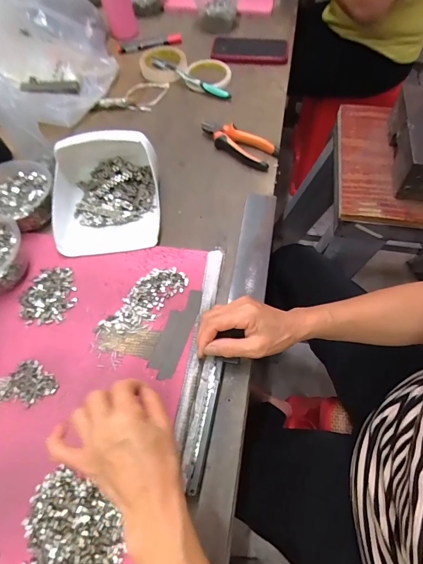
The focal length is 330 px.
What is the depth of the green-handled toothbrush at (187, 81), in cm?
67.1
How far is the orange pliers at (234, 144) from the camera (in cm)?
58.9
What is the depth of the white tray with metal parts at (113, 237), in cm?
49.2
